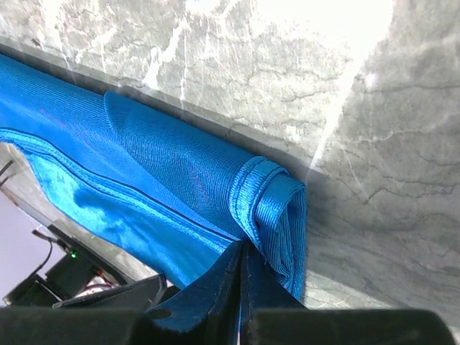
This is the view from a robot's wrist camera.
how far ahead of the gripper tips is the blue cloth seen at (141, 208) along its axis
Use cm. 3.7 cm
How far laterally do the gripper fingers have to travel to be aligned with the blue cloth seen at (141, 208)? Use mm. 56 mm left
